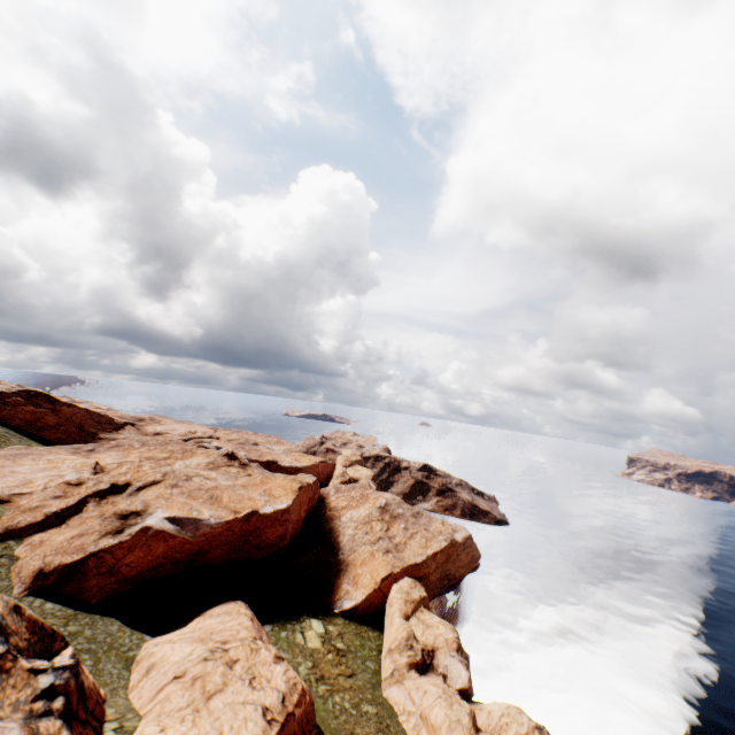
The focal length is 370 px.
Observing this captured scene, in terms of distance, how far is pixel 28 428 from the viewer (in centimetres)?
5928

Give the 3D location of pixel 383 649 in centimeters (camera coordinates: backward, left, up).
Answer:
(-3397, -143, -2606)

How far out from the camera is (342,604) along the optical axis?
3922 cm

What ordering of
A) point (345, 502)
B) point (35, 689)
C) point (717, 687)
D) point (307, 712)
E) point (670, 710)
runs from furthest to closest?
point (345, 502) > point (717, 687) > point (670, 710) > point (307, 712) > point (35, 689)

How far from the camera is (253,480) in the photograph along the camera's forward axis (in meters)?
48.2

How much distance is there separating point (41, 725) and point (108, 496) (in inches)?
1114

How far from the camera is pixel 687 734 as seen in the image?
3180 cm

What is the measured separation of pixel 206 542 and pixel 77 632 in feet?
36.6

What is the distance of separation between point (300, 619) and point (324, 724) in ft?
39.4

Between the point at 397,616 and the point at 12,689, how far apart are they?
96.7ft

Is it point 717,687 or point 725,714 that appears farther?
point 717,687

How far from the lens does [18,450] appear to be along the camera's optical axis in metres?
46.6

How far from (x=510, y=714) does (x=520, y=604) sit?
74.8 feet

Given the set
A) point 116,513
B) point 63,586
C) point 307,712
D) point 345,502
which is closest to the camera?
point 307,712

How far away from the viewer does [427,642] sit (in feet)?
110

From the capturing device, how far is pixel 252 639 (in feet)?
83.1

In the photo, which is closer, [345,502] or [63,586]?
[63,586]

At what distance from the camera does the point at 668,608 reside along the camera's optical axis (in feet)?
178

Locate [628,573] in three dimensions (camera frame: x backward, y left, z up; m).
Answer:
(-64.62, -45.94, -36.25)

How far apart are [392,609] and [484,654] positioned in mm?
11376

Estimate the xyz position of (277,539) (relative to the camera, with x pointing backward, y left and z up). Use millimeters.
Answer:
(-43594, 10694, -20366)

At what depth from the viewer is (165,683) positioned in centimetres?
2059

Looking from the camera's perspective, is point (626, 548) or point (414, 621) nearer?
point (414, 621)
